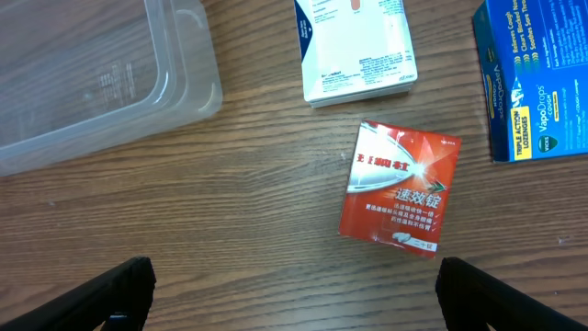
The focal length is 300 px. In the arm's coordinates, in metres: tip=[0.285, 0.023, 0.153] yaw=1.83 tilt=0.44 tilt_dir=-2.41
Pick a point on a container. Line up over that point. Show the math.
Container: at (108, 70)
Where the gripper would land: (332, 198)
Error right in the image ≈ -0.232 m
Error up in the image ≈ 0.123 m
Image right, in the arm's axes = (cos(yaw), sin(yaw)) = (cos(1.83), sin(1.83)) = (-0.256, 0.967)
Image up, in the arm's axes = (-sin(yaw), cos(yaw)) = (-0.967, -0.256)
Move = error right × image right + error up × image up = -0.232 × (-0.256, 0.967) + 0.123 × (-0.967, -0.256) = (-0.060, -0.256) m
New position = tip + move = (0.285, 0.023) + (-0.060, -0.256) = (0.225, -0.233) m
Length of the move = √((-0.060)² + (-0.256)²) = 0.263 m
Lined up already (within 0.02 m)? 0.263 ≥ 0.02, so no
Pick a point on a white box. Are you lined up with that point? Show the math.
White box: at (356, 44)
Where the gripper would land: (332, 198)
Error right in the image ≈ 0.018 m
Error up in the image ≈ 0.116 m
Image right, in the arm's axes = (cos(yaw), sin(yaw)) = (cos(1.83), sin(1.83)) = (-0.256, 0.967)
Image up, in the arm's axes = (-sin(yaw), cos(yaw)) = (-0.967, -0.256)
Move = error right × image right + error up × image up = 0.018 × (-0.256, 0.967) + 0.116 × (-0.967, -0.256) = (-0.117, -0.012) m
New position = tip + move = (0.285, 0.023) + (-0.117, -0.012) = (0.168, 0.011) m
Length of the move = √((-0.117)² + (-0.012)²) = 0.118 m
Lined up (within 0.02 m)? 0.118 ≥ 0.02, so no
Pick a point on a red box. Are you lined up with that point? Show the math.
Red box: at (405, 157)
Where the gripper would land: (332, 198)
Error right in the image ≈ 0.053 m
Error up in the image ≈ 0.037 m
Image right, in the arm's axes = (cos(yaw), sin(yaw)) = (cos(1.83), sin(1.83)) = (-0.256, 0.967)
Image up, in the arm's axes = (-sin(yaw), cos(yaw)) = (-0.967, -0.256)
Move = error right × image right + error up × image up = 0.053 × (-0.256, 0.967) + 0.037 × (-0.967, -0.256) = (-0.049, 0.042) m
New position = tip + move = (0.285, 0.023) + (-0.049, 0.042) = (0.236, 0.065) m
Length of the move = √((-0.049)² + 0.042²) = 0.065 m
Lined up (within 0.02 m)? 0.065 ≥ 0.02, so no
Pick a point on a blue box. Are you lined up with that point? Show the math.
Blue box: at (531, 31)
Where the gripper would land: (332, 198)
Error right in the image ≈ 0.129 m
Error up in the image ≈ 0.118 m
Image right, in the arm's axes = (cos(yaw), sin(yaw)) = (cos(1.83), sin(1.83)) = (-0.256, 0.967)
Image up, in the arm's axes = (-sin(yaw), cos(yaw)) = (-0.967, -0.256)
Move = error right × image right + error up × image up = 0.129 × (-0.256, 0.967) + 0.118 × (-0.967, -0.256) = (-0.147, 0.095) m
New position = tip + move = (0.285, 0.023) + (-0.147, 0.095) = (0.138, 0.118) m
Length of the move = √((-0.147)² + 0.095²) = 0.175 m
Lined up (within 0.02 m)? 0.175 ≥ 0.02, so no
